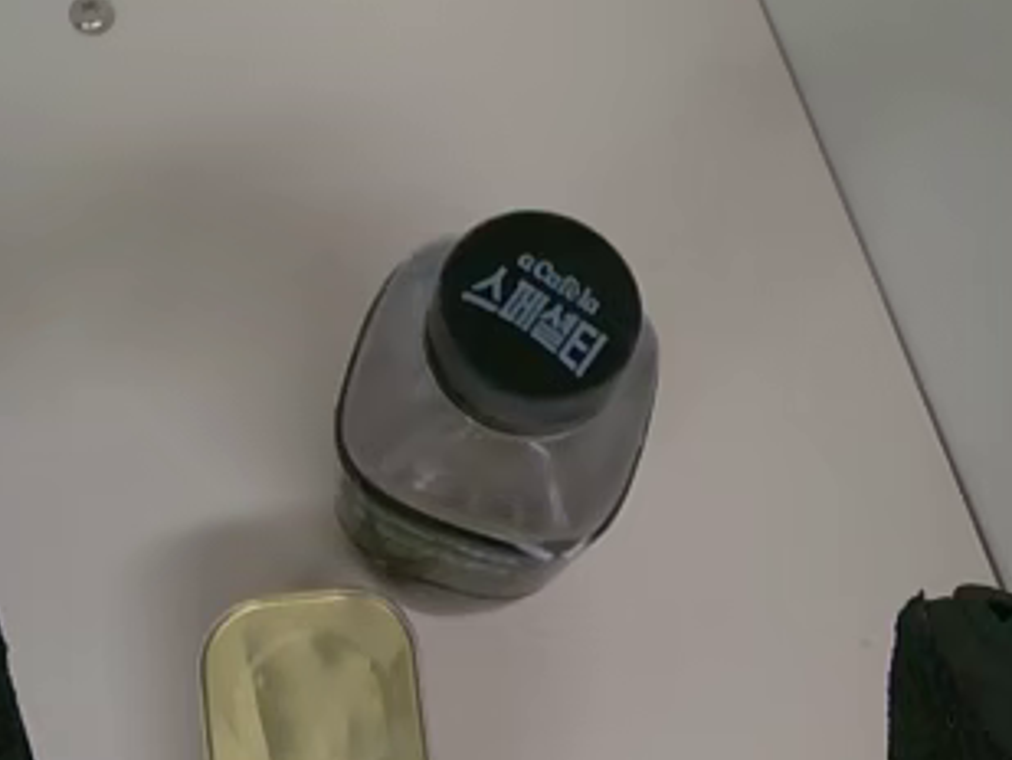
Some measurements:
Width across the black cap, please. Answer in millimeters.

38

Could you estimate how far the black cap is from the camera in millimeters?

238

